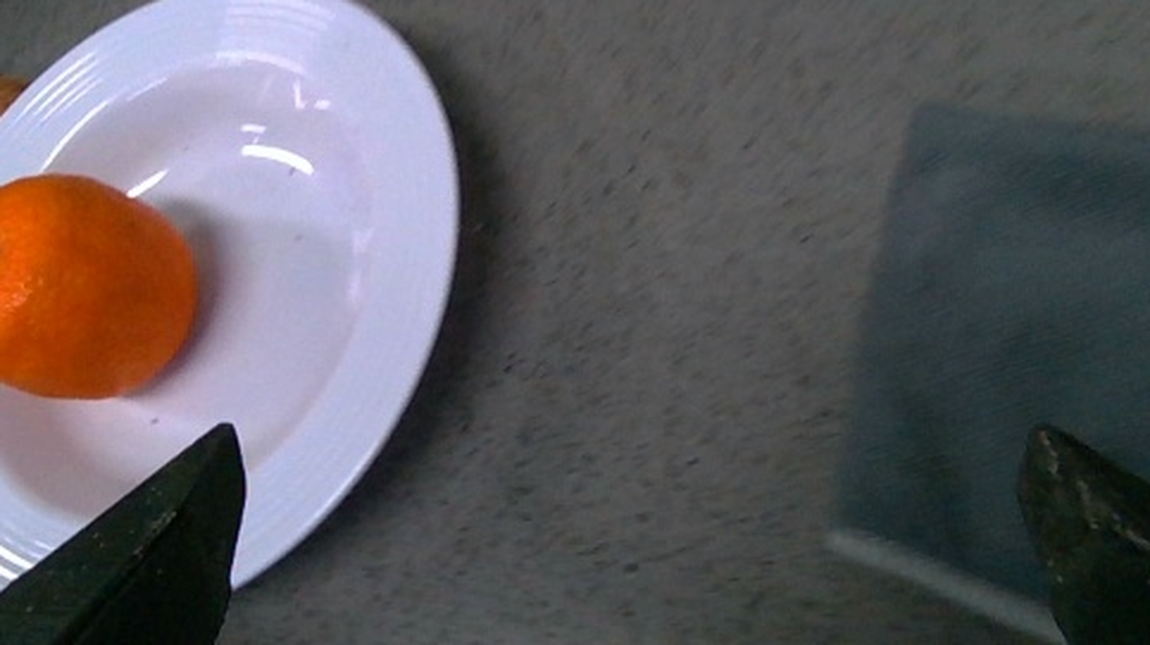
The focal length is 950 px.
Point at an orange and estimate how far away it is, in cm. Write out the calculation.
Pixel: (65, 286)
Edges: (16, 387), (115, 189)
Apparent span = √((115 − 16)² + (387 − 189)²) = 221 px
True span ≈ 6.8 cm
Depth = focal length × true span / apparent span = 950 × 6.8 / 221 = 29.2 cm
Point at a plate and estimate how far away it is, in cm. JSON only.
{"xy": [260, 108], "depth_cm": 35.4}
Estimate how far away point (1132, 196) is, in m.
0.236
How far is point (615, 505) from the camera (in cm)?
26.4
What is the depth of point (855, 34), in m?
0.297
